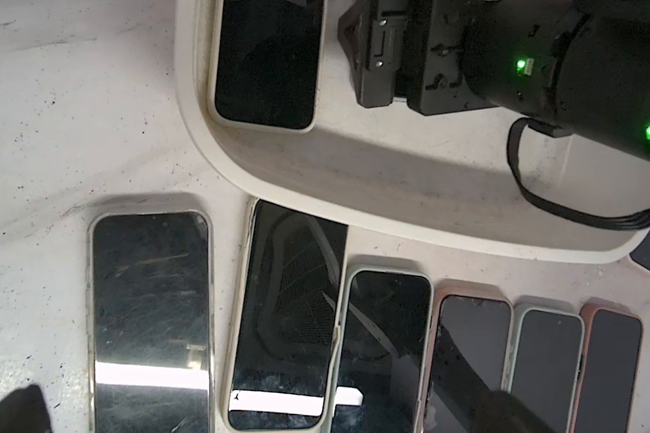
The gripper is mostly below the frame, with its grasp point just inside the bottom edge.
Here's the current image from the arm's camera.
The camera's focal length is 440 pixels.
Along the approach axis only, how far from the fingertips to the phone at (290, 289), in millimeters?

Estimated 172mm.

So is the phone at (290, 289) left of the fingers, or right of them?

Right, no doubt.

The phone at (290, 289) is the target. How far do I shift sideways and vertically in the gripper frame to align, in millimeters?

The gripper should go 17mm right and 120mm down.

